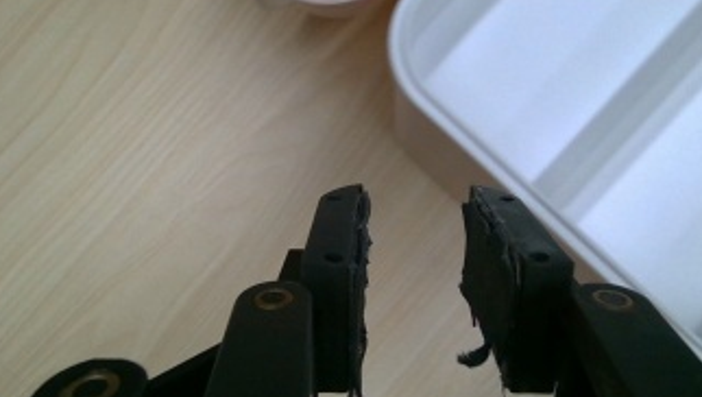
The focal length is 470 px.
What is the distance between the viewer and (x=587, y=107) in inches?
6.42

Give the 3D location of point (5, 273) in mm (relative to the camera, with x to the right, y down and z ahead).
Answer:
(-201, 44, 285)

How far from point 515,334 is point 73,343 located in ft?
0.924

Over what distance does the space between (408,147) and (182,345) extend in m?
0.170

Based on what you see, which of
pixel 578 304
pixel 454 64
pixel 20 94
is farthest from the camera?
pixel 20 94

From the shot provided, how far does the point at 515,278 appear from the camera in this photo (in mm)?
76

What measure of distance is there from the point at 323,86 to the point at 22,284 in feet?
0.687

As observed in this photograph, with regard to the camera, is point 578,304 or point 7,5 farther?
point 7,5

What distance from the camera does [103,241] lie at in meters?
0.281

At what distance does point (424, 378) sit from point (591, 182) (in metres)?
0.153

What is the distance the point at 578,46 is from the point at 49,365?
1.041 feet

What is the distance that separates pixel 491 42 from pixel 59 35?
0.258 m

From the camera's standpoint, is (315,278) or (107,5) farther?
(107,5)

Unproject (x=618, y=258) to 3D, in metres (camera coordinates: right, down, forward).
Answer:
(0.093, 0.021, 0.158)

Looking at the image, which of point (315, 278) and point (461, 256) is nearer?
point (315, 278)

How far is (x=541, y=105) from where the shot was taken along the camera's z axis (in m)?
0.164

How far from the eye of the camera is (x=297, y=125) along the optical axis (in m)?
0.276

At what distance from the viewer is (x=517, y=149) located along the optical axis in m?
0.163

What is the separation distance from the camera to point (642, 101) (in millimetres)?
162

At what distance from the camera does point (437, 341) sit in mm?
262

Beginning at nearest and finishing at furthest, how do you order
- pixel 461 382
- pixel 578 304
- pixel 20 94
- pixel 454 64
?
pixel 578 304
pixel 454 64
pixel 461 382
pixel 20 94

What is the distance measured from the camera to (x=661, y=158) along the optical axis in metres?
0.161

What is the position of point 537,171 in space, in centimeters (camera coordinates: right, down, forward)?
(6.6, -1.0, 16.2)
